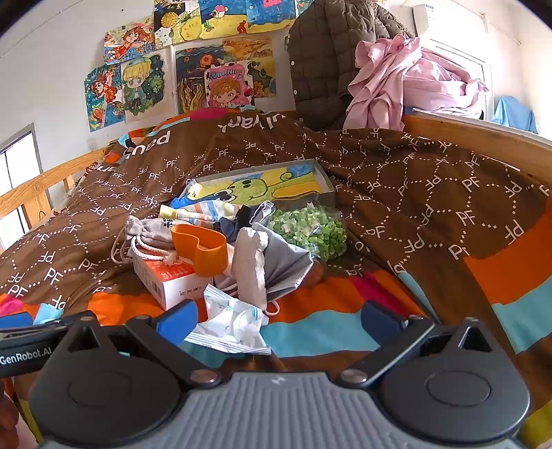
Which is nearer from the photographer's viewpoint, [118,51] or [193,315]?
[193,315]

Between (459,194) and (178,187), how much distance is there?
68.8 cm

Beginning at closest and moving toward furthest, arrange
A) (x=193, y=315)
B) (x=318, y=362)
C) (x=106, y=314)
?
(x=193, y=315)
(x=318, y=362)
(x=106, y=314)

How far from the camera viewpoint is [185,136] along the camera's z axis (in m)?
0.819

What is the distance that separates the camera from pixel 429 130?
0.507 meters

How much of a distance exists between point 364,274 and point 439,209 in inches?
6.03

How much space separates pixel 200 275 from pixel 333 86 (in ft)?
2.898

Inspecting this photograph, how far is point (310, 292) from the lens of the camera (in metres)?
0.309

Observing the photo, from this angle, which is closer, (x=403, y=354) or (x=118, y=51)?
(x=403, y=354)

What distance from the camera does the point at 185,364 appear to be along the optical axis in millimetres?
60

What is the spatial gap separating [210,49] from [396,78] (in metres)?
0.995

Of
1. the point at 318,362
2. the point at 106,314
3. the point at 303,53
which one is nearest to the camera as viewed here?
the point at 318,362

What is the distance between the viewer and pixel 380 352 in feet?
0.216

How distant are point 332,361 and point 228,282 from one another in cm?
17.3

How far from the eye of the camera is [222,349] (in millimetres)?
191

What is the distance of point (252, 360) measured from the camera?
207 mm

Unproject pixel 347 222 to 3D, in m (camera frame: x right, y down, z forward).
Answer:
(0.111, -0.029, 0.405)

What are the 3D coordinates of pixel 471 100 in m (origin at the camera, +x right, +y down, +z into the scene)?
(0.583, -0.424, 0.523)

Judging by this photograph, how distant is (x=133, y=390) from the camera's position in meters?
0.045

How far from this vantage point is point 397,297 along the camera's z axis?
248 mm

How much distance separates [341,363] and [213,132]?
33.15 inches

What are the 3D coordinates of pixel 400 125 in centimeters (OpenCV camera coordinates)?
(32.6, -30.8, 58.5)

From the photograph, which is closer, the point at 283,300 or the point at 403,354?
the point at 403,354
